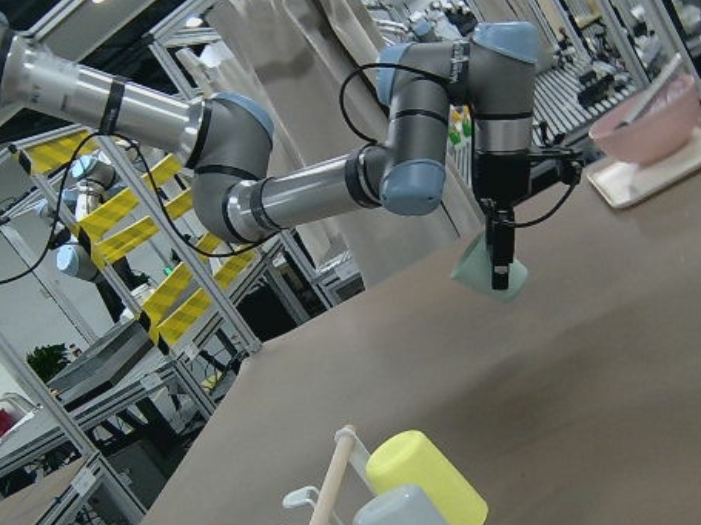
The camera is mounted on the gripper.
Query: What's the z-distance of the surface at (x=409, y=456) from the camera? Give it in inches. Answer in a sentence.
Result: The surface at (x=409, y=456) sits 21.6 inches from the camera.
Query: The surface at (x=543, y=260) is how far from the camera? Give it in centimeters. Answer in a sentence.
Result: The surface at (x=543, y=260) has a depth from the camera of 122.8 centimeters.
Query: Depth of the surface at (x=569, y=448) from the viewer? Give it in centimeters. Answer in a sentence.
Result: The estimated depth of the surface at (x=569, y=448) from the camera is 71.4 centimeters.
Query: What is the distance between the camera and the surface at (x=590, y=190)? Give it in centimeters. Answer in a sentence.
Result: From the viewpoint of this photo, the surface at (x=590, y=190) is 142.2 centimeters away.
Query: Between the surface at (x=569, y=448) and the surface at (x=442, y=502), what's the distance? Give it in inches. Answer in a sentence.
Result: The direct distance between the surface at (x=569, y=448) and the surface at (x=442, y=502) works out to 8.9 inches.
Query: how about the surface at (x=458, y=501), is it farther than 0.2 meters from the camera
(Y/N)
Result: Y.
